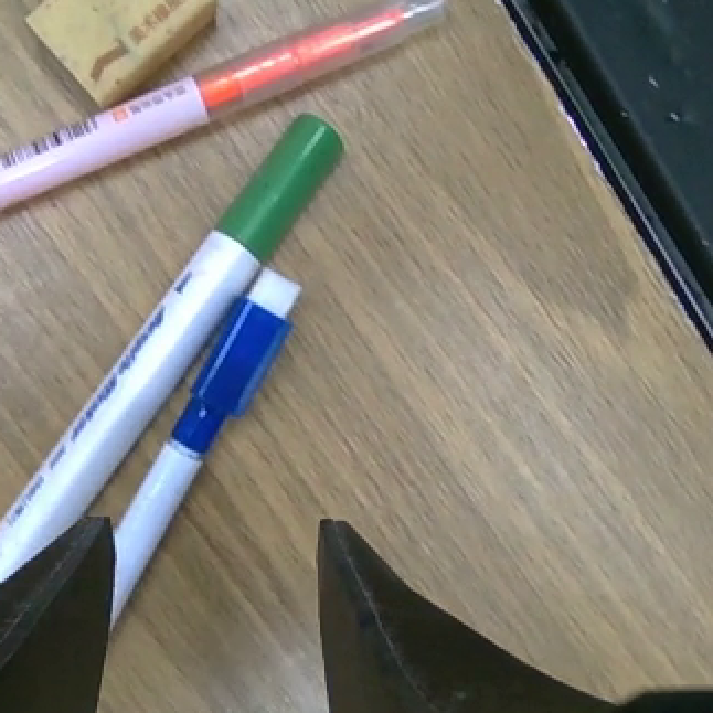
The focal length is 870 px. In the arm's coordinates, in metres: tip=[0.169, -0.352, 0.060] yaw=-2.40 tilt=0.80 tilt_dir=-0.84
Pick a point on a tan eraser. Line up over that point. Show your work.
Tan eraser: pixel (122, 7)
Going straight down, the gripper lands at: (220, 499)
Gap right in the image ≈ -0.019 m
Gap up in the image ≈ 0.100 m
Image right, in the arm's axes = (cos(yaw), sin(yaw)) = (cos(-2.40), sin(-2.40)) = (-0.737, -0.675)
Image up, in the arm's axes = (-sin(yaw), cos(yaw)) = (0.675, -0.737)
Move = gap right * image right + gap up * image up = -0.019 * (-0.737, -0.675) + 0.100 * (0.675, -0.737) = (0.082, -0.061) m
New position = tip + move = (0.169, -0.352) + (0.082, -0.061) = (0.251, -0.413) m
Length of the move = sqrt(0.082^2 + (-0.061)^2) = 0.102 m
Already lined up (within 0.02 m)? 0.102 >= 0.02, so no
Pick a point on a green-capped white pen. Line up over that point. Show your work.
Green-capped white pen: pixel (157, 343)
Going straight down, the gripper lands at: (220, 499)
Gap right in the image ≈ -0.012 m
Gap up in the image ≈ 0.034 m
Image right, in the arm's axes = (cos(yaw), sin(yaw)) = (cos(-2.40), sin(-2.40)) = (-0.737, -0.675)
Image up, in the arm's axes = (-sin(yaw), cos(yaw)) = (0.675, -0.737)
Move = gap right * image right + gap up * image up = -0.012 * (-0.737, -0.675) + 0.034 * (0.675, -0.737) = (0.032, -0.017) m
New position = tip + move = (0.169, -0.352) + (0.032, -0.017) = (0.201, -0.369) m
Length of the move = sqrt(0.032^2 + (-0.017)^2) = 0.036 m
Already lined up (within 0.02 m)? 0.036 >= 0.02, so no
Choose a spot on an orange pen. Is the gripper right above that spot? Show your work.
Orange pen: pixel (91, 142)
Going straight down, the gripper lands at: (220, 499)
Gap right in the image ≈ -0.025 m
Gap up in the image ≈ 0.075 m
Image right, in the arm's axes = (cos(yaw), sin(yaw)) = (cos(-2.40), sin(-2.40)) = (-0.737, -0.675)
Image up, in the arm's axes = (-sin(yaw), cos(yaw)) = (0.675, -0.737)
Move = gap right * image right + gap up * image up = -0.025 * (-0.737, -0.675) + 0.075 * (0.675, -0.737) = (0.069, -0.038) m
New position = tip + move = (0.169, -0.352) + (0.069, -0.038) = (0.238, -0.390) m
Length of the move = sqrt(0.069^2 + (-0.038)^2) = 0.079 m
Lined up (within 0.02 m)? 0.079 >= 0.02, so no
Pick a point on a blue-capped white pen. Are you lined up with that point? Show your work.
Blue-capped white pen: pixel (201, 409)
Going straight down, the gripper lands at: (220, 499)
Gap right in the image ≈ -0.004 m
Gap up in the image ≈ 0.021 m
Image right, in the arm's axes = (cos(yaw), sin(yaw)) = (cos(-2.40), sin(-2.40)) = (-0.737, -0.675)
Image up, in the arm's axes = (-sin(yaw), cos(yaw)) = (0.675, -0.737)
Move = gap right * image right + gap up * image up = -0.004 * (-0.737, -0.675) + 0.021 * (0.675, -0.737) = (0.017, -0.013) m
New position = tip + move = (0.169, -0.352) + (0.017, -0.013) = (0.186, -0.365) m
Length of the move = sqrt(0.017^2 + (-0.013)^2) = 0.021 m
Lined up (within 0.02 m)? 0.021 >= 0.02, so no
